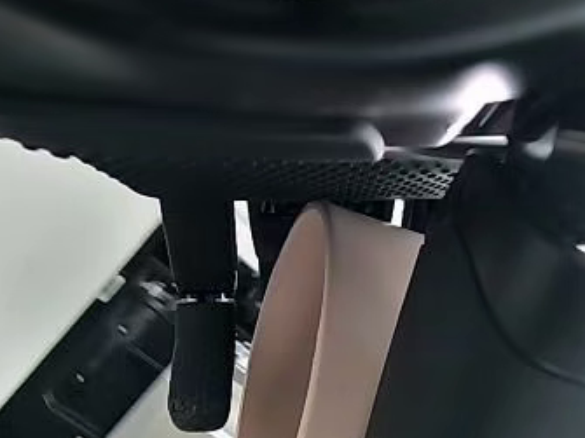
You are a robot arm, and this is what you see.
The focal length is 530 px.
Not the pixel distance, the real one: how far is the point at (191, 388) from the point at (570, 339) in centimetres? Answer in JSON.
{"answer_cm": 11.1}
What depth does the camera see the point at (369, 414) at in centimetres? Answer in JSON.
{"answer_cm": 8.4}
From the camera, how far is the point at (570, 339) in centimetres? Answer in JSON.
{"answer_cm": 5.6}
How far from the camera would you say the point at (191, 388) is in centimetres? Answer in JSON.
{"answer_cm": 14.3}
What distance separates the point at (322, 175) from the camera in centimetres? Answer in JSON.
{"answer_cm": 10.3}
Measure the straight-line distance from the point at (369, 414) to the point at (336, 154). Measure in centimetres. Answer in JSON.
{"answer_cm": 4.7}
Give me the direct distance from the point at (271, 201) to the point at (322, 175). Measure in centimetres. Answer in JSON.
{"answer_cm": 2.1}
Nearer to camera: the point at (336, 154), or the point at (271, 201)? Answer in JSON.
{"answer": "point at (336, 154)"}
